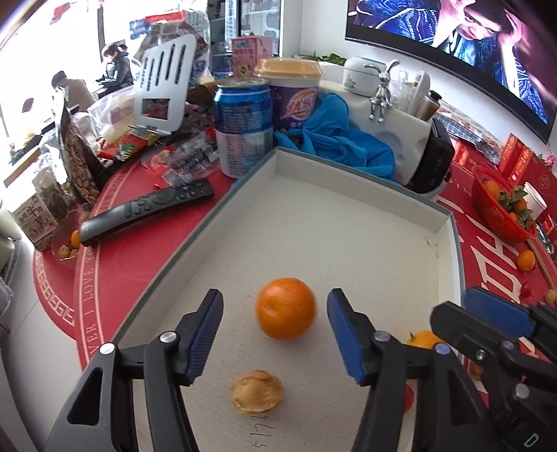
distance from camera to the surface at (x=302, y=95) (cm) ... 22
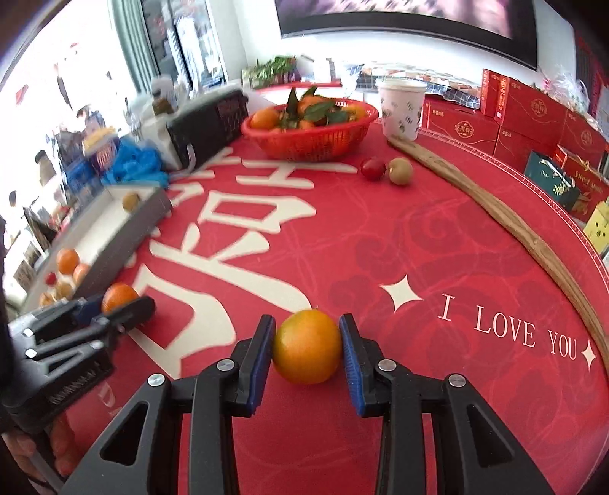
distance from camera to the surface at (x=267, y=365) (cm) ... 9
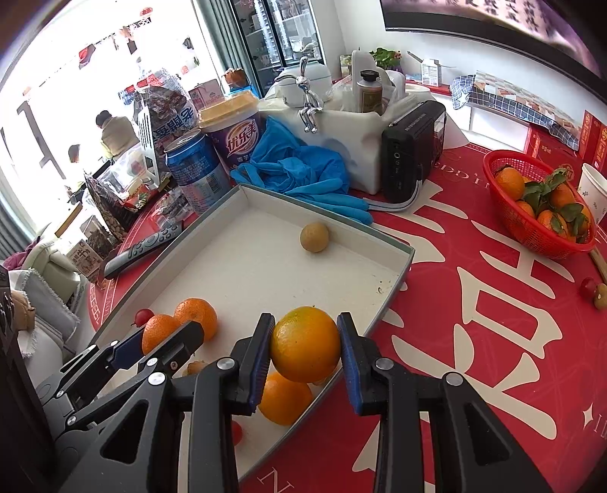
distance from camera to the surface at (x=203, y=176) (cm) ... 25
